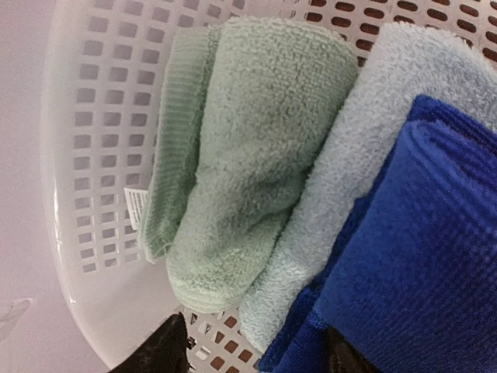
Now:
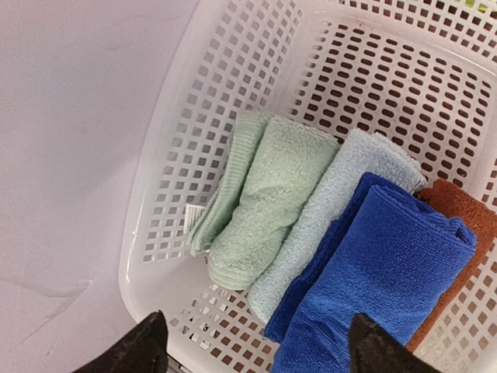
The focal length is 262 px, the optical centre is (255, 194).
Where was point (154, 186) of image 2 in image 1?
[65, 168]
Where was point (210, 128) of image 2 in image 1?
[142, 66]
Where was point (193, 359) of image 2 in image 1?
out of view
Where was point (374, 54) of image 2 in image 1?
out of view
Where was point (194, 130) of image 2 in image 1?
[113, 73]
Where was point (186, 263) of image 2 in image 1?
[151, 268]
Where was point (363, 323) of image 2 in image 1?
on the gripper
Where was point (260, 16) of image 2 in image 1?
out of view
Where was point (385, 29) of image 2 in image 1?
out of view
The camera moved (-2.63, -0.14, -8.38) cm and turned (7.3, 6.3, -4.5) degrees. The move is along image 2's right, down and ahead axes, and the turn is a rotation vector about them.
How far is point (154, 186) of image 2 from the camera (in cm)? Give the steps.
Same point in image 1: (65, 168)
Lens distortion: too large to triangulate
Depth by eye ≈ 17.3 cm
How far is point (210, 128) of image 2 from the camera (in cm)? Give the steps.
Same point in image 1: (142, 66)
Lens distortion: too large to triangulate
Depth by eye ≈ 18.9 cm
